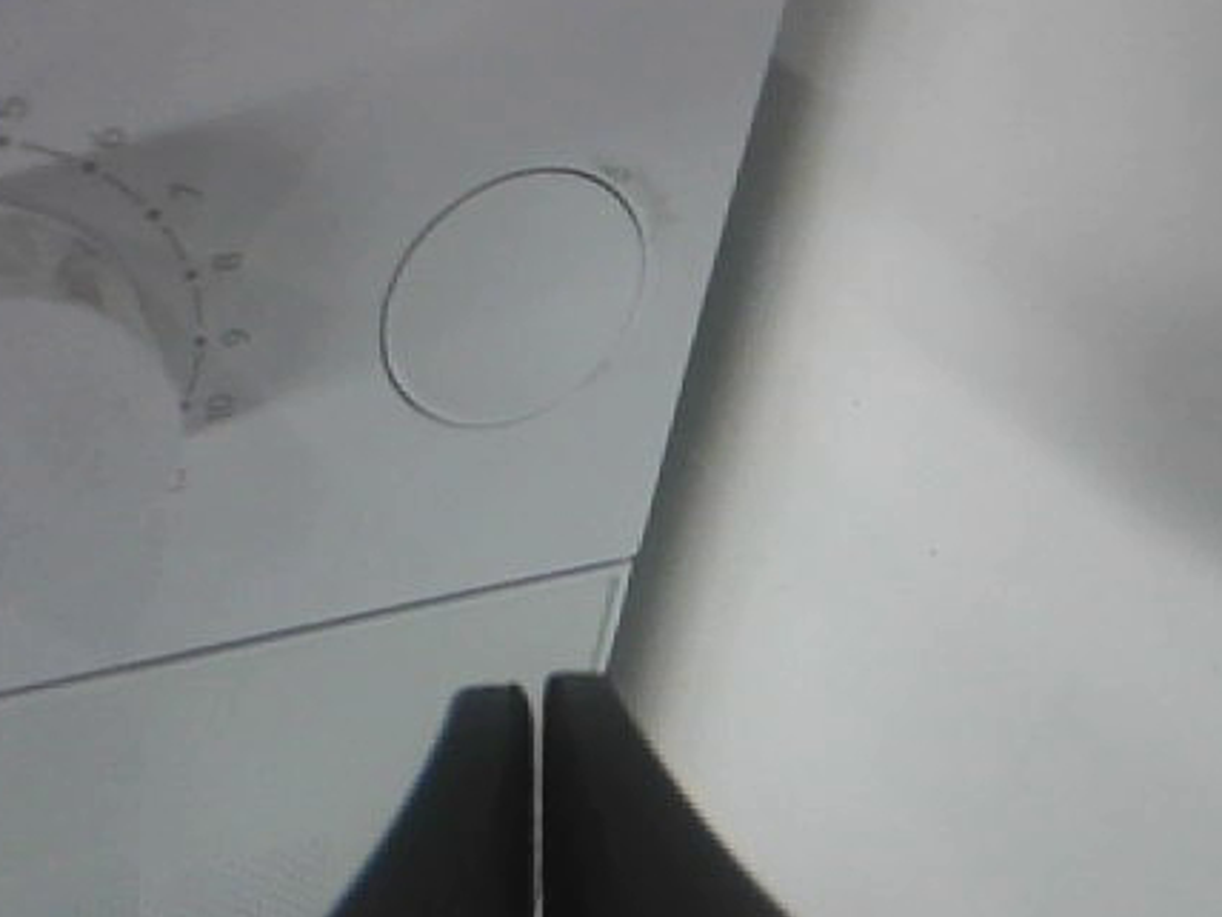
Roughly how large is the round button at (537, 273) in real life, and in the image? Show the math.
Physical size ~ 3.5 cm
Endpoints: (411, 401), (618, 193)
Size in pixels = sqrt((618 - 411)**2 + (401 - 193)**2) = 293 px
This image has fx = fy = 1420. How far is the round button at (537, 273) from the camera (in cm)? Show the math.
Distance from the camera = focal length * physical size / size in pixels = 1420 * 3.5 / 293 = 17.0 cm
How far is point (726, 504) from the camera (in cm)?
21.8
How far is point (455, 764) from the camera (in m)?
0.101
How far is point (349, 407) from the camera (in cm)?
16.7
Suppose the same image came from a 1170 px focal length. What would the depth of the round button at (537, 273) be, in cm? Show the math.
Distance from the camera = focal length * physical size / size in pixels = 1170 * 3.5 / 293 = 14.0 cm
